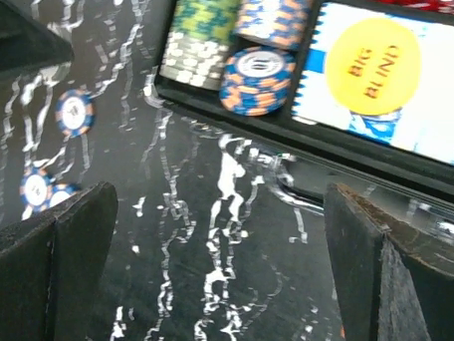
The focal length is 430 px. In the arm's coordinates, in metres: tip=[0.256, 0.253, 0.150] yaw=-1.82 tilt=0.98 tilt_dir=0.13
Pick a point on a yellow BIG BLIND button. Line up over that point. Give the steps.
Yellow BIG BLIND button: at (371, 63)
Going straight down, the gripper lands at: (330, 169)
Gap right in the image ≈ 0.033 m
Gap up in the image ≈ 0.057 m
Image right, in the arm's axes = (cos(yaw), sin(yaw)) = (cos(-1.82), sin(-1.82)) = (-0.247, -0.969)
Image up, in the arm's axes = (-sin(yaw), cos(yaw)) = (0.969, -0.247)
Move = gap right × image right + gap up × image up = 0.033 × (-0.247, -0.969) + 0.057 × (0.969, -0.247) = (0.047, -0.046) m
Target = tip + move = (0.256, 0.253) + (0.047, -0.046) = (0.303, 0.207) m
Length of the move = √(0.047² + (-0.046)²) = 0.066 m
Lined up before moving (within 0.02 m)? 0.066 ≥ 0.02, so no
